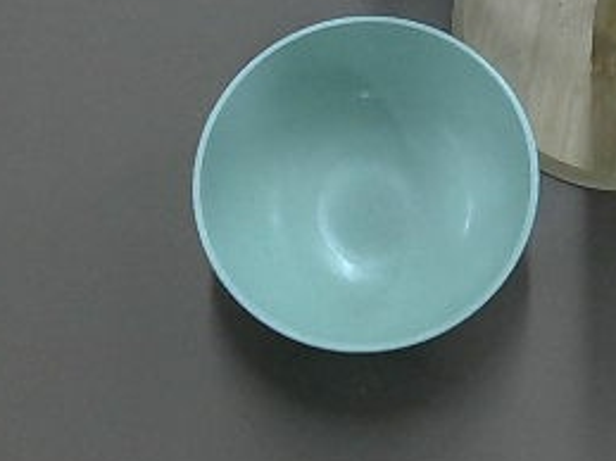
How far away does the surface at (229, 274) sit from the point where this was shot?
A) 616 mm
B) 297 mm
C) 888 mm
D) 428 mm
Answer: D) 428 mm
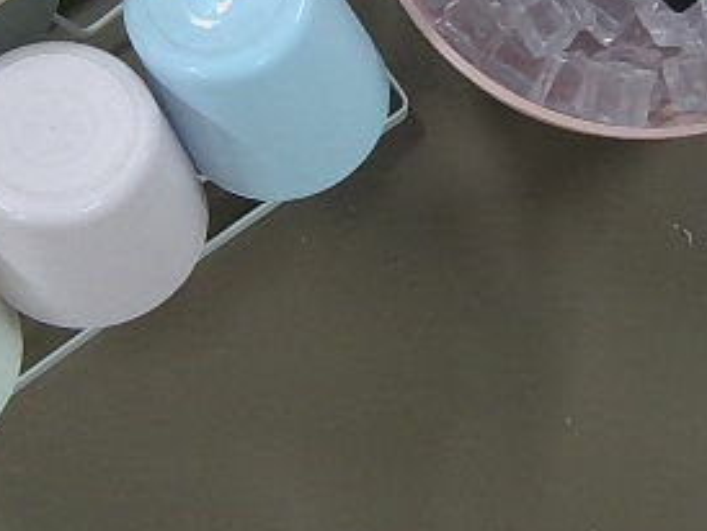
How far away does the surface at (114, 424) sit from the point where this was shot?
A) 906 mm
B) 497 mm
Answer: B) 497 mm
